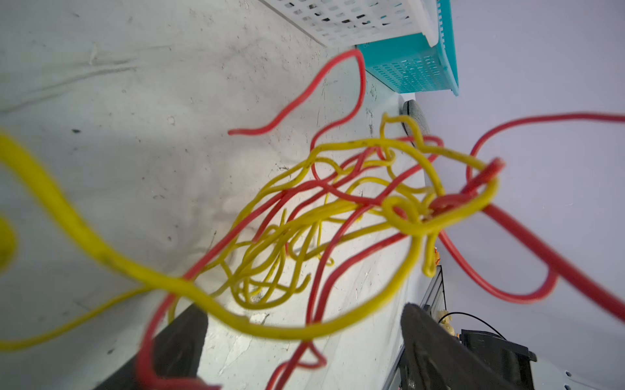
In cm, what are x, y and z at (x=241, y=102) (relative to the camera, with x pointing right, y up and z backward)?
(-4.6, 5.9, -15.5)

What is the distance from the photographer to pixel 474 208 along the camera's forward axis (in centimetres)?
6.9

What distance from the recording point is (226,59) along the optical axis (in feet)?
0.489

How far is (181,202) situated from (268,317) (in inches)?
3.77

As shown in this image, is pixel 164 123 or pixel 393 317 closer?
pixel 164 123

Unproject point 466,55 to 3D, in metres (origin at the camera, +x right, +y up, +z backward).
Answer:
(0.430, 0.346, -0.592)

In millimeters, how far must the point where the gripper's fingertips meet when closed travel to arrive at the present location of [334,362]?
160

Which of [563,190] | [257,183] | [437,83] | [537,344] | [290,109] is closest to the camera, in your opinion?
[257,183]

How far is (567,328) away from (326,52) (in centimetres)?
81.8

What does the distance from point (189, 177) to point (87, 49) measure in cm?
6.5

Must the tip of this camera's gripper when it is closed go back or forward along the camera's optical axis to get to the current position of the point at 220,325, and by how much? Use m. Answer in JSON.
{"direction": "forward", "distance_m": 0.036}

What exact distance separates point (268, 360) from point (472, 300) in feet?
2.395

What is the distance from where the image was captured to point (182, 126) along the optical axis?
0.123m

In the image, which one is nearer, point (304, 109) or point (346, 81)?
point (304, 109)

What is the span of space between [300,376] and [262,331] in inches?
5.02

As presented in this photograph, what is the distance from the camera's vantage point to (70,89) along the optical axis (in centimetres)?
9.0

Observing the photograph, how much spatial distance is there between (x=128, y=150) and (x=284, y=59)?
0.475 feet

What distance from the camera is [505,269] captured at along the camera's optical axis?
1.917 ft

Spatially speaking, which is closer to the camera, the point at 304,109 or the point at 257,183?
the point at 257,183

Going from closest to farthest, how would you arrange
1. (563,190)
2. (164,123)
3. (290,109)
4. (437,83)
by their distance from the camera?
(164,123), (290,109), (437,83), (563,190)

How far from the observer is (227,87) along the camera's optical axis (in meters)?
0.148

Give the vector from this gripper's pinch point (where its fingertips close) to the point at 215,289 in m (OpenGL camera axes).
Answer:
(-0.053, -0.003, -0.036)

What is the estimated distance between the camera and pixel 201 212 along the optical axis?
0.419ft

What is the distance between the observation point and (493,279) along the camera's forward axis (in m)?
0.600

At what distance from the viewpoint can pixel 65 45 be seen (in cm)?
9.1

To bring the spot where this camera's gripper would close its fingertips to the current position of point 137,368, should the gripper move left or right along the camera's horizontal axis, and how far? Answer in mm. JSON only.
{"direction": "left", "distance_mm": 45}

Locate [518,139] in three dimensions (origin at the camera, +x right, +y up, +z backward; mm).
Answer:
(524, 121, -544)
